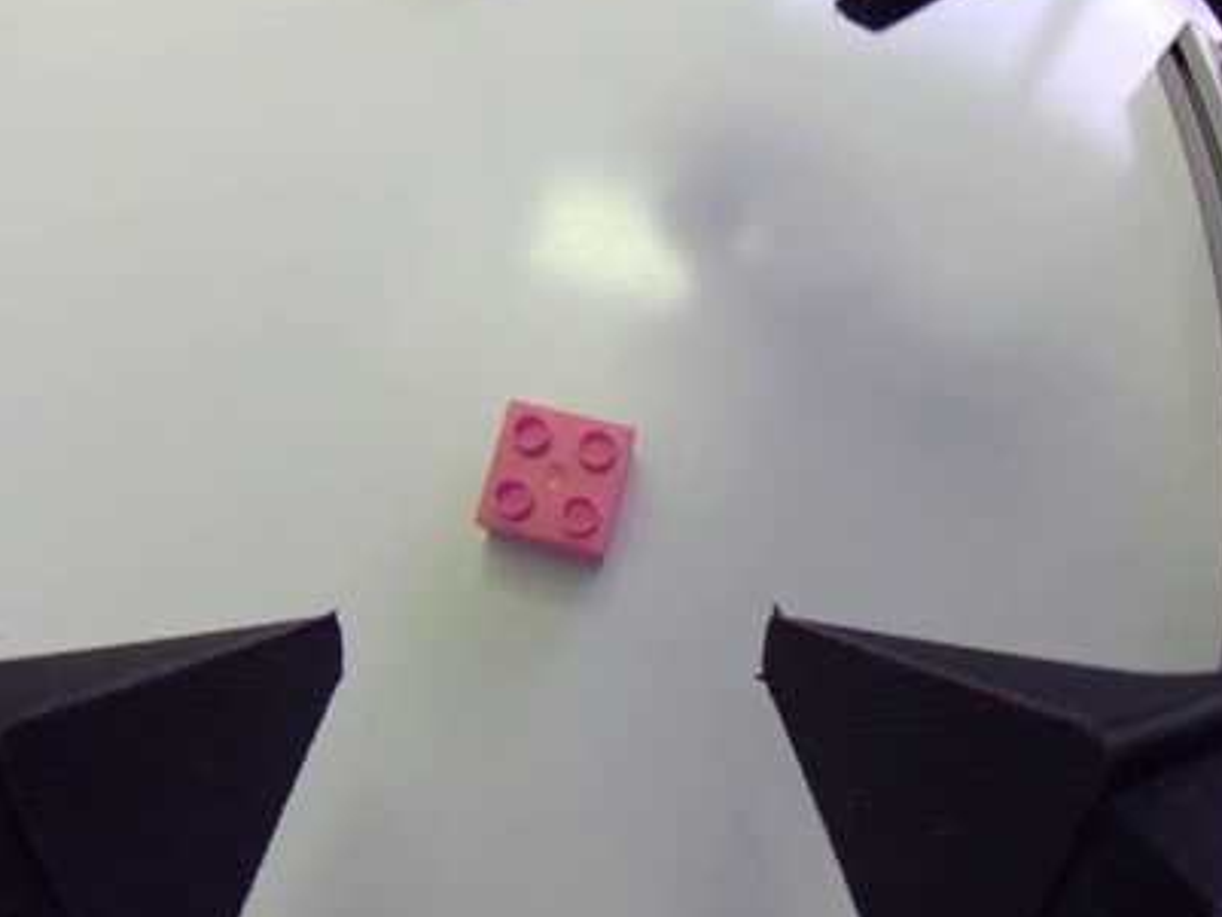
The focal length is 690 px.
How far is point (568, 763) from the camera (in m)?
0.162
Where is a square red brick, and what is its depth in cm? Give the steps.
Location: (556, 482)
Opposite edges: (538, 547), (572, 411)
Size in the image = √((572 − 538)² + (547 − 411)²) = 140 px
Actual size ≈ 3.3 cm
Depth = focal length × actual size ÷ size in the image = 690 × 3.3 ÷ 140 = 16.3 cm
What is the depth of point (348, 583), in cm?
17.8
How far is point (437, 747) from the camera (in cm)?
16.6
